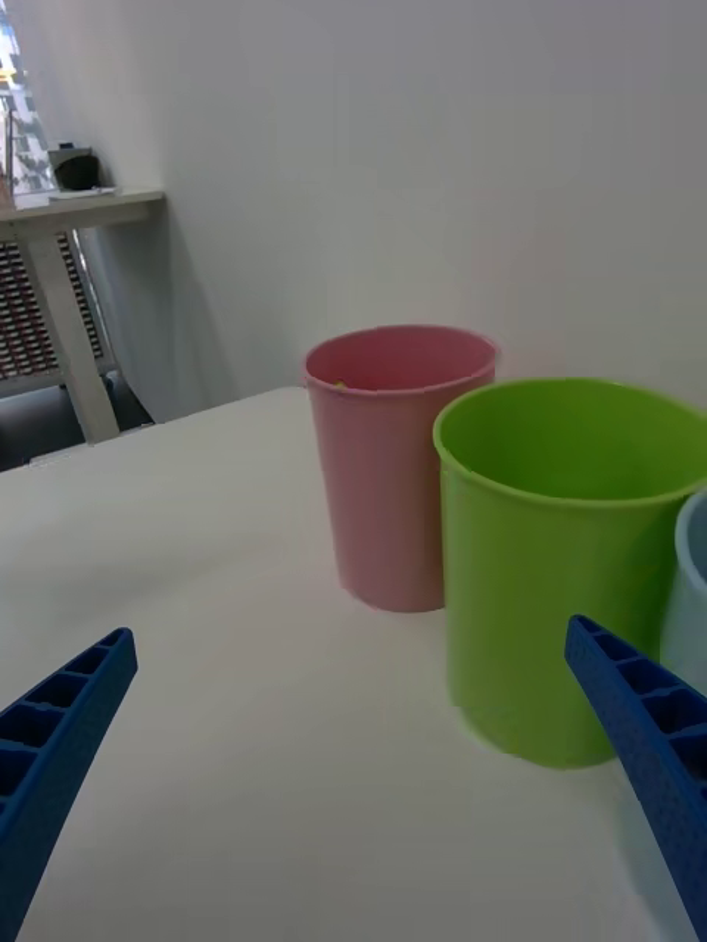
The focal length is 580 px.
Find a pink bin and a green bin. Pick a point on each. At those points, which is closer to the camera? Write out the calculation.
Pink bin: pixel (388, 473), depth: about 45.6 cm
Green bin: pixel (567, 589), depth: about 30.9 cm
Compare the depths: 30.9 < 45.6
Answer: green bin
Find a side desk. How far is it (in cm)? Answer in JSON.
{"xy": [74, 215], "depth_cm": 143.0}
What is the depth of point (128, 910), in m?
0.34
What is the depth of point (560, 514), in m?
0.28
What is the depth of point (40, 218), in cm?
139.1
